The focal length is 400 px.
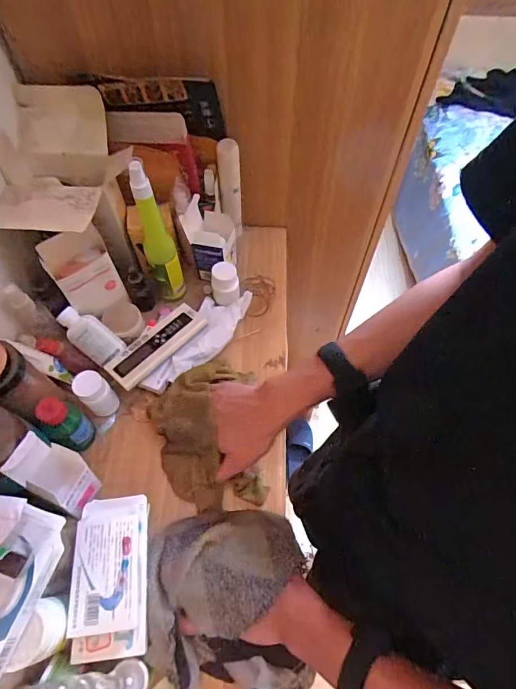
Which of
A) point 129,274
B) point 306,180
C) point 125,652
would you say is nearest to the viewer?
point 125,652

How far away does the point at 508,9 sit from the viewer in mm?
1610

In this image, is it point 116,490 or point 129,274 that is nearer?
point 116,490

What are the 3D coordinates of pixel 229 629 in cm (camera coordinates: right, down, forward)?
(-3.0, 29.6, 40.2)

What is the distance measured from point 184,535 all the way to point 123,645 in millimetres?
113

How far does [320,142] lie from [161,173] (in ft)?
0.74

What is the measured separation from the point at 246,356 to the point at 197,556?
28.3cm

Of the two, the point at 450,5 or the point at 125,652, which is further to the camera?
the point at 450,5

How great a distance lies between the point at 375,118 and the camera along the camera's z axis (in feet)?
1.81

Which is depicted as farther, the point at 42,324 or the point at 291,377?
the point at 42,324

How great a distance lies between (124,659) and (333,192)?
2.216ft

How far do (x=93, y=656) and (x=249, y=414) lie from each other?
0.28 m

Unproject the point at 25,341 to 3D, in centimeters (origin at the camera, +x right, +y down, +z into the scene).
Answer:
(-30.0, -0.2, 53.0)

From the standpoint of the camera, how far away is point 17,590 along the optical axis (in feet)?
1.12

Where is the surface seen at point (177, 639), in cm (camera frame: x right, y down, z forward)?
(-8.3, 30.3, 39.9)

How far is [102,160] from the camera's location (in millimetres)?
547

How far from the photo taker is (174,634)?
40.1cm

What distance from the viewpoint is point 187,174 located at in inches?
23.49

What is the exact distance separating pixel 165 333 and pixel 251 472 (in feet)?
0.75

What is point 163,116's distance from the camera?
1.804 feet

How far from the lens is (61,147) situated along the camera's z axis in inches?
21.65

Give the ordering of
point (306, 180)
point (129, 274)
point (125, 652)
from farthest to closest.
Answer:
point (306, 180)
point (129, 274)
point (125, 652)

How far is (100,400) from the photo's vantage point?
20.28 inches
